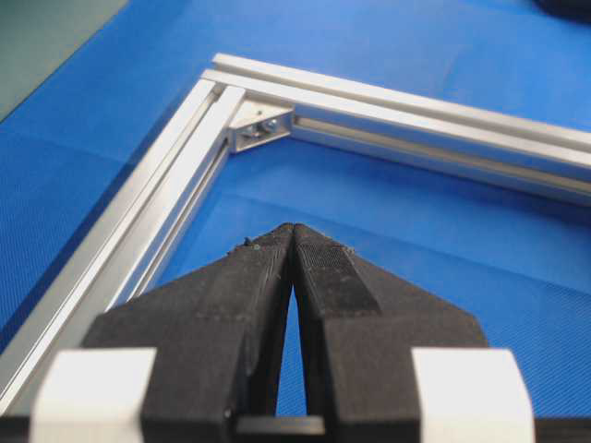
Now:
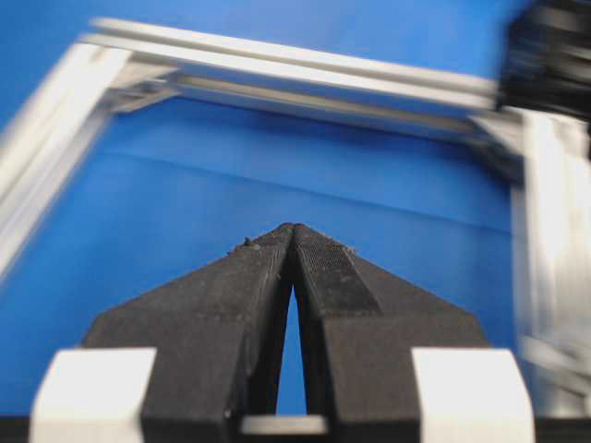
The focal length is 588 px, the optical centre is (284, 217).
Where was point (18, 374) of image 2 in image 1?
hidden
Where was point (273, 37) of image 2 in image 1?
[383, 80]
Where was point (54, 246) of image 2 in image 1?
hidden
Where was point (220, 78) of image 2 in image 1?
[335, 122]
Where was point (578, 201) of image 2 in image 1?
out of view
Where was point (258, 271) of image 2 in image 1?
on the gripper
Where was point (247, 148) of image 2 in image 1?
[360, 195]
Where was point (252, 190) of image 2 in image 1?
[367, 241]
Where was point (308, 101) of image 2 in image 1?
[425, 151]
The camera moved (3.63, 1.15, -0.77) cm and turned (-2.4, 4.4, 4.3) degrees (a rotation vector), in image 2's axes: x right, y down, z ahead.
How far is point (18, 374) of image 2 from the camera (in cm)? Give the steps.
Match in image 1: hidden, so can't triangulate
Depth ≈ 23.5 cm
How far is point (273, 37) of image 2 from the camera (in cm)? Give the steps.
Match in image 1: (383, 80)
Lens distortion: small
With the camera's turn undone = (383, 80) rotated by (2.4, -4.4, -4.3) degrees = (326, 50)
Shift in x = 326 - 273 = 53 px
Pixels from centre = 326 - 284 = 42 px
Depth = (focal length × move right - pixels from centre × move ahead) / shift = (588 × 3.63 - 42 × (-0.77)) / 53 = (2134.44 - (-32.34)) / 53 = 2166.78 / 53 = 40.9 cm
